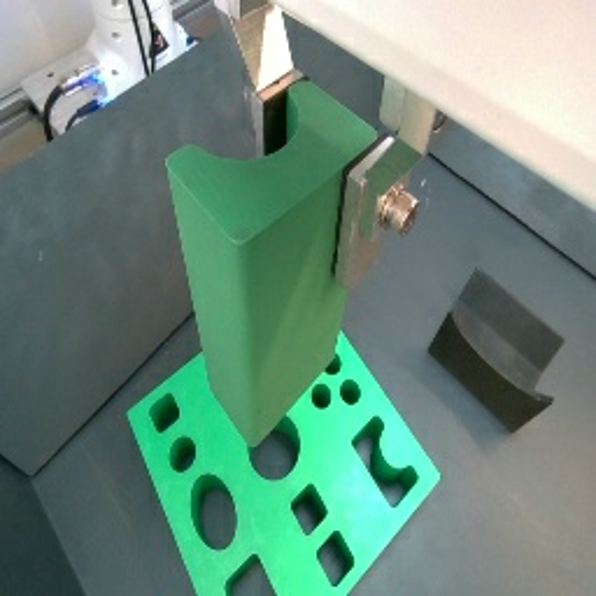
| pixel of the green board | <173, 466> |
